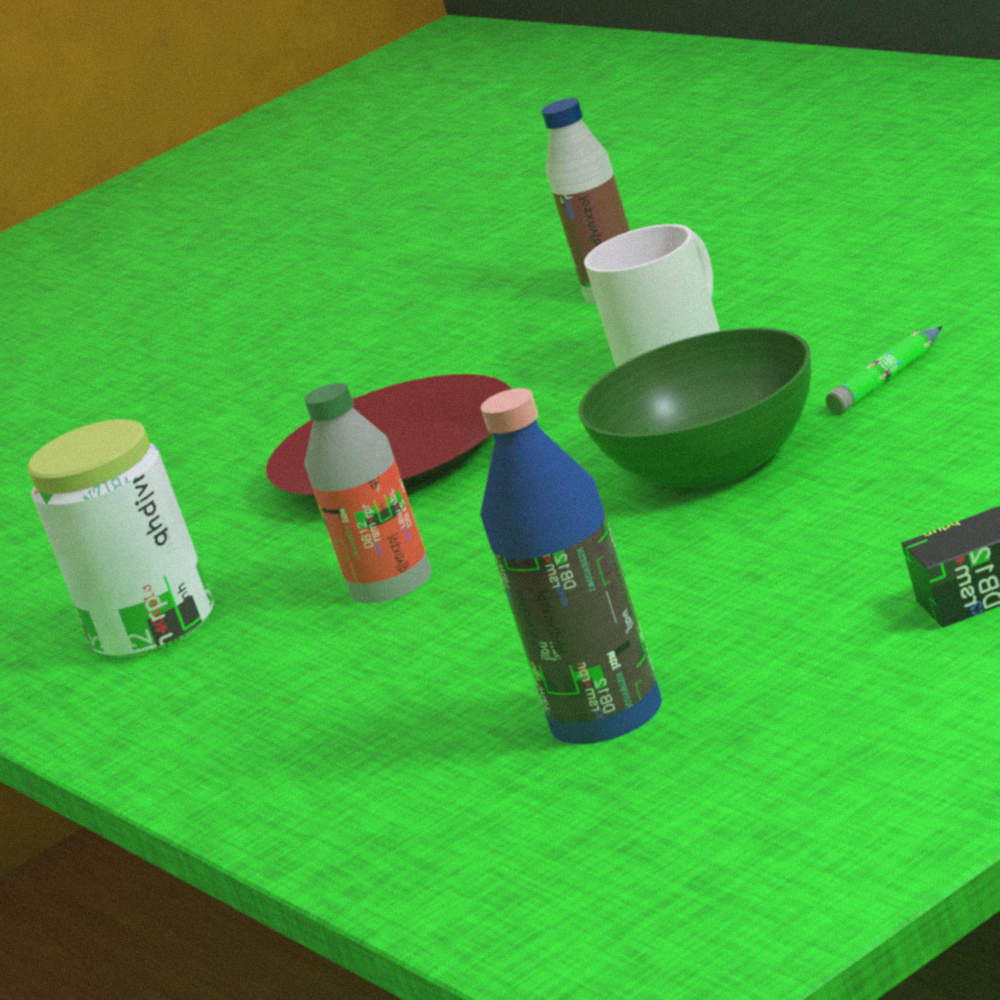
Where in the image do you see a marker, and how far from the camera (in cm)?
(881, 370), 217.5 cm

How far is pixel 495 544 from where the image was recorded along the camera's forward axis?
180.2cm

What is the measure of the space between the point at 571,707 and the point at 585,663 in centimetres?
3.1

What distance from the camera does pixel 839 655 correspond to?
6.058ft

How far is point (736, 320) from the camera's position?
7.788 ft

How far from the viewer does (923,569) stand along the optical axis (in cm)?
183.1

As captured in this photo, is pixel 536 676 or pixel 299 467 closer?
pixel 536 676

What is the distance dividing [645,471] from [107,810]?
42.3cm

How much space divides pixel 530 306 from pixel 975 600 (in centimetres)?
76.9

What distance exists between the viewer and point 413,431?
2351 millimetres

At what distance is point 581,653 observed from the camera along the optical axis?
1.812 metres

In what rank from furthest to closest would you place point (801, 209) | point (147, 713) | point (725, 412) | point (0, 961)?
1. point (0, 961)
2. point (801, 209)
3. point (725, 412)
4. point (147, 713)

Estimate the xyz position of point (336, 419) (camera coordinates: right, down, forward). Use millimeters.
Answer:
(-107, -53, 2066)

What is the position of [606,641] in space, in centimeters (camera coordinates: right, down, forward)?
(6.1, 8.1, 181.4)

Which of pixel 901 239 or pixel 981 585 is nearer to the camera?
pixel 981 585

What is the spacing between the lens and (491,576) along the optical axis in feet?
6.850

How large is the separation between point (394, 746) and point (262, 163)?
1.321 meters

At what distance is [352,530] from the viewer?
2.082 metres
